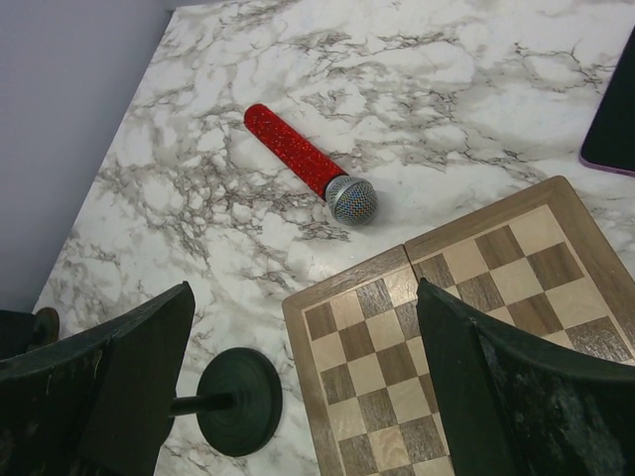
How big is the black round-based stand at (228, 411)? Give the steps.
Physical span: about 10.9 cm
Opposite edges: (205, 436), (273, 367)
Apparent span = sqrt((273 - 205)^2 + (436 - 367)^2) = 97 px
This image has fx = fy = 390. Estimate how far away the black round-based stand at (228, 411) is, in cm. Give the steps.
Distance = focal length * physical span / apparent span = 390 * 10.9 / 97 = 43.8 cm
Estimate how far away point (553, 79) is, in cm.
36.5
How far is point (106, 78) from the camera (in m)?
0.729
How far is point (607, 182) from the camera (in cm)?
32.0
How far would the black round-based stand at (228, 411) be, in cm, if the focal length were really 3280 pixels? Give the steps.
Distance = focal length * physical span / apparent span = 3280 * 10.9 / 97 = 368.6 cm
